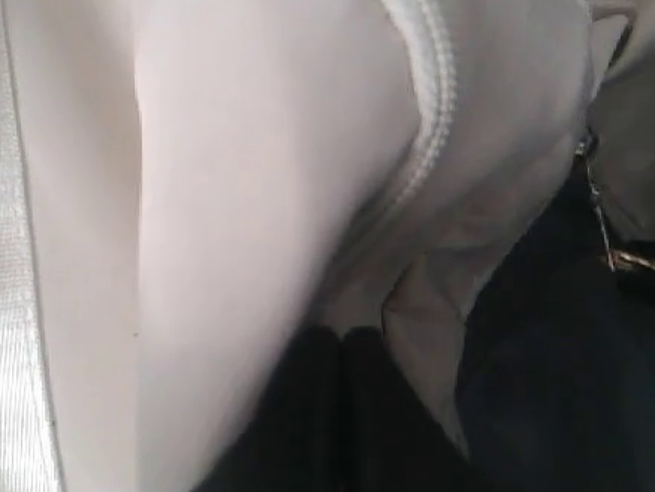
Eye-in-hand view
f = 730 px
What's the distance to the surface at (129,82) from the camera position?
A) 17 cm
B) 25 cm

A) 17 cm

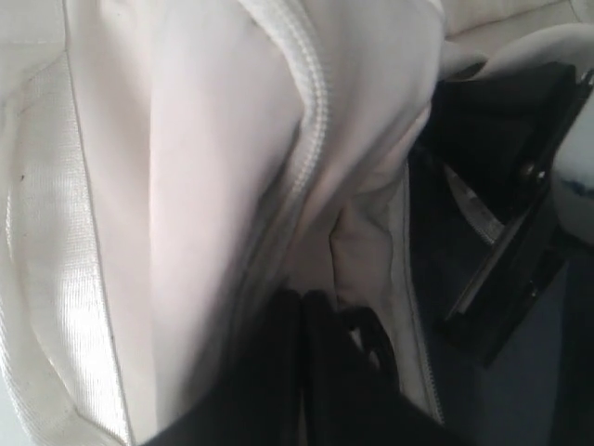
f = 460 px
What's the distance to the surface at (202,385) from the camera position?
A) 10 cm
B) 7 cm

A) 10 cm

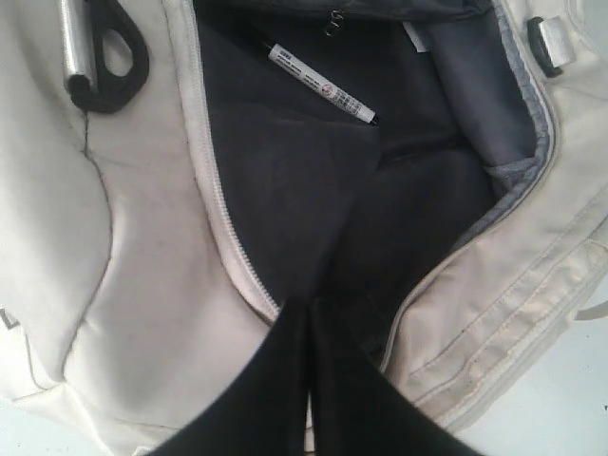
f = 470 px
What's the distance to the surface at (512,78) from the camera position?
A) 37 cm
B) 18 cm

A) 37 cm

